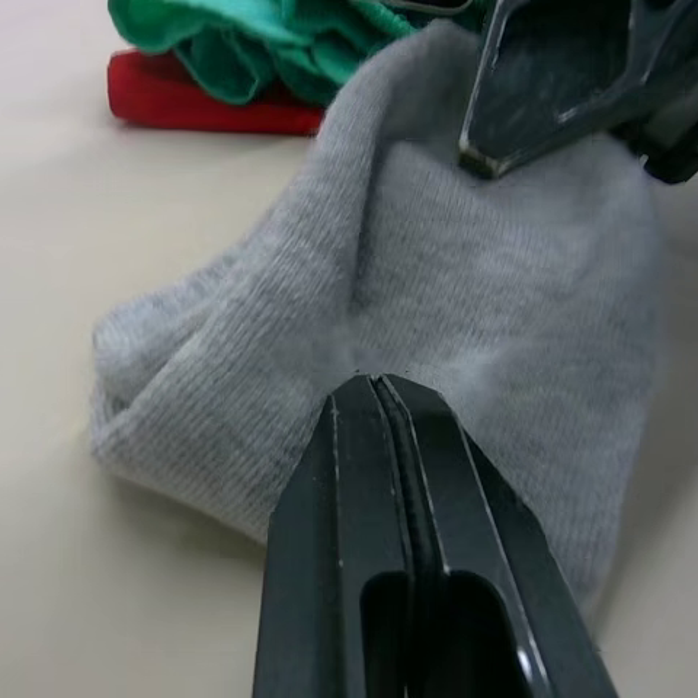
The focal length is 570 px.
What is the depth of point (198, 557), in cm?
8.9
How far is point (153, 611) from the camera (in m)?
0.086
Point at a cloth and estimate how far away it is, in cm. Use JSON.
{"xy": [505, 294], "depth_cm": 11.3}
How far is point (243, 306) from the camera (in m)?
0.088
